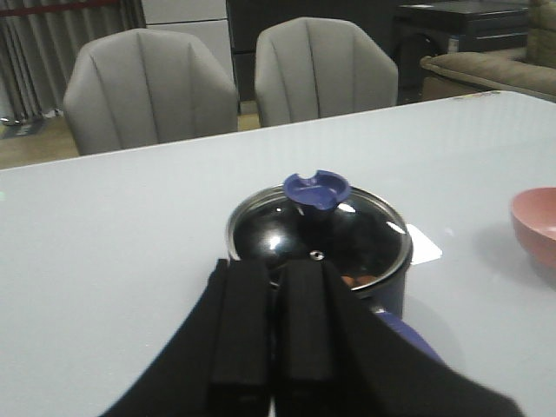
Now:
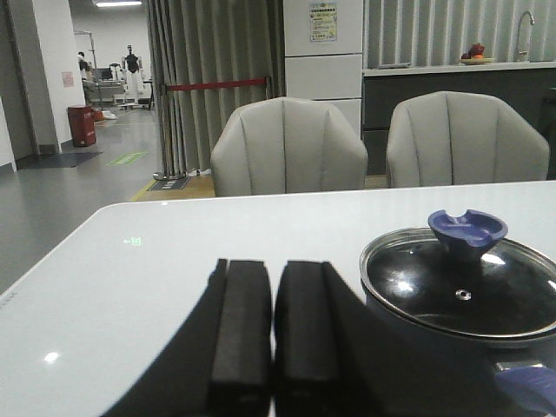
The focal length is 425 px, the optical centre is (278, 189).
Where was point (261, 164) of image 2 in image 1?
[125, 107]
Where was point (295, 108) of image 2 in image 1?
[153, 41]
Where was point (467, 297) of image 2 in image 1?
[321, 257]
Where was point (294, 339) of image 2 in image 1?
on the gripper
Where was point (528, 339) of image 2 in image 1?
[368, 289]
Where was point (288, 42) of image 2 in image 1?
out of view
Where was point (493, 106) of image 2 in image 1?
[349, 32]
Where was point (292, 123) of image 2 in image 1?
[152, 59]
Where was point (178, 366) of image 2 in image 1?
on the gripper
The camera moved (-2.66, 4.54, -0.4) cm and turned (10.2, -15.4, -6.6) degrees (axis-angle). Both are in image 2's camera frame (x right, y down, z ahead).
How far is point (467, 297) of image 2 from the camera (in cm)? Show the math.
Same point in image 1: (321, 257)
Lens distortion: small
With the camera's turn undone = (321, 257) rotated by (-10.2, 15.4, 6.6) degrees = (434, 358)
Parallax in y = 358 - 297 = 61 px
Pixels from centre = 358 - 189 = 169 px
Depth = (focal length · move down - pixels from centre · move ahead) / parallax = (425 · 4.54 - 169 · (-0.4)) / 61 = (1929.5 - (-67.6)) / 61 = 1997.1 / 61 = 32.7 cm
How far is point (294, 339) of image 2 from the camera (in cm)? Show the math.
Same point in image 1: it moves with the camera, so can't triangulate
Depth by eye ≈ 8.8 cm
